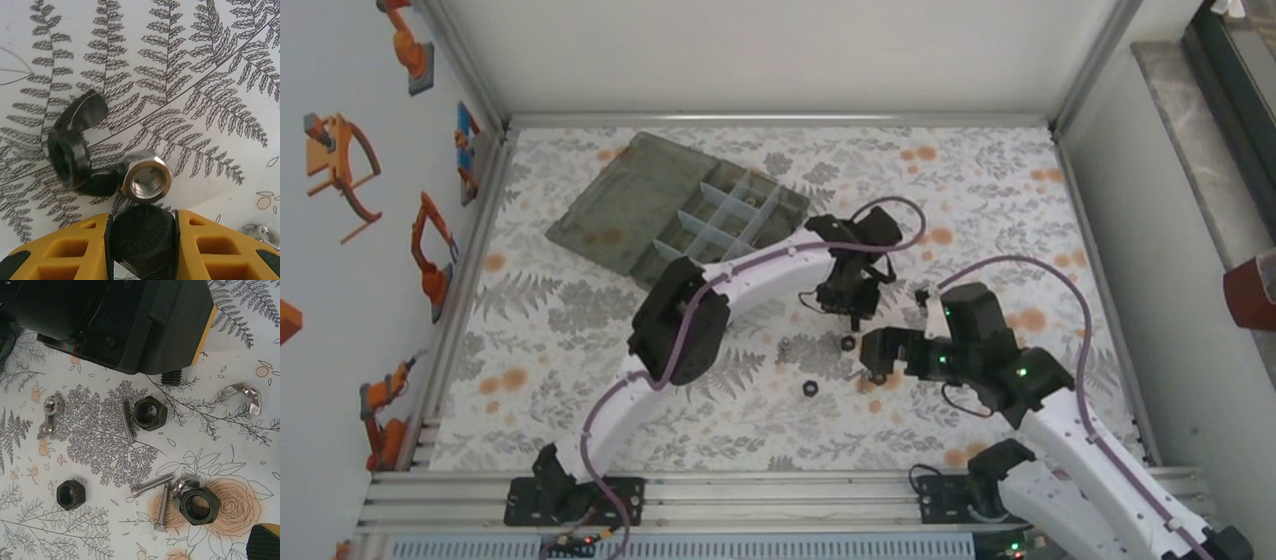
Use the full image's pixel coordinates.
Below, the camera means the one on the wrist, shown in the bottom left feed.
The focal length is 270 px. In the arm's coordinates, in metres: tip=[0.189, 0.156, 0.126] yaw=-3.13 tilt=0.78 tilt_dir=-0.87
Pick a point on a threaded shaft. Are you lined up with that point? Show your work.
Threaded shaft: at (173, 378)
Where the gripper would land if it went straight down: (202, 504)
Offset right in the image ≈ -0.013 m
Offset up in the image ≈ 0.090 m
Image right, in the arm's axes = (cos(yaw), sin(yaw)) = (cos(-3.13), sin(-3.13)) = (-1.000, -0.012)
Image up, in the arm's axes = (-sin(yaw), cos(yaw)) = (0.012, -1.000)
Move = offset right × image right + offset up × image up = -0.013 × (-1.000, -0.012) + 0.090 × (0.012, -1.000) = (0.014, -0.090) m
Goal = tip + move = (0.189, 0.156) + (0.014, -0.090) = (0.203, 0.066) m
Length of the move = √(0.014² + (-0.090)²) = 0.091 m
Lined up (within 0.02 m)? 0.091 ≥ 0.02, so no
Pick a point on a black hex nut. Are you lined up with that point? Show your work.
Black hex nut: at (70, 494)
Where the gripper would land if it went straight down: (202, 504)
Offset right in the image ≈ -0.118 m
Offset up in the image ≈ 0.002 m
Image right, in the arm's axes = (cos(yaw), sin(yaw)) = (cos(-3.13), sin(-3.13)) = (-1.000, -0.012)
Image up, in the arm's axes = (-sin(yaw), cos(yaw)) = (0.012, -1.000)
Move = offset right × image right + offset up × image up = -0.118 × (-1.000, -0.012) + 0.002 × (0.012, -1.000) = (0.118, -0.001) m
Goal = tip + move = (0.189, 0.156) + (0.118, -0.001) = (0.307, 0.155) m
Length of the move = √(0.118² + (-0.001)²) = 0.118 m
Lined up (within 0.02 m)? 0.118 ≥ 0.02, so no
